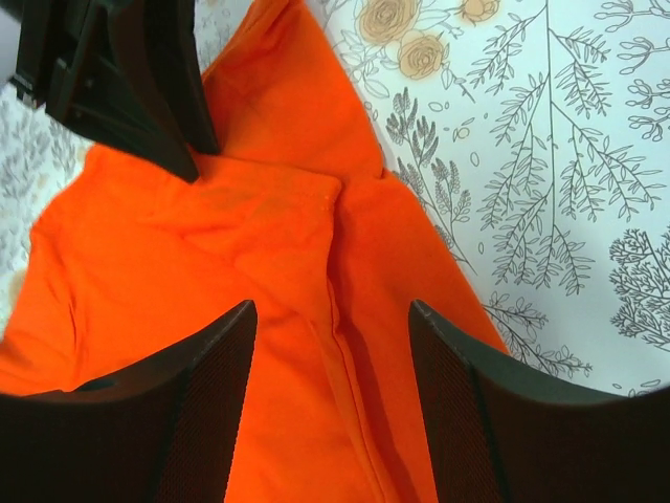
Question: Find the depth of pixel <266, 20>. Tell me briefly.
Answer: Depth: 261 mm.

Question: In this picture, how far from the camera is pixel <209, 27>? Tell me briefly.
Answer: It's 327 mm away.

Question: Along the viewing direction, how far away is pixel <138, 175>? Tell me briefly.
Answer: It's roughly 328 mm from the lens.

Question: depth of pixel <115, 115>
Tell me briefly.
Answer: That's 227 mm.

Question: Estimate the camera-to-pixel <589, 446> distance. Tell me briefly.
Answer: I'd estimate 48 mm.

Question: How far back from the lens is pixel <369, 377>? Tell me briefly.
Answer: About 216 mm.

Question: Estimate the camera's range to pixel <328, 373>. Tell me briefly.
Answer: That's 224 mm.

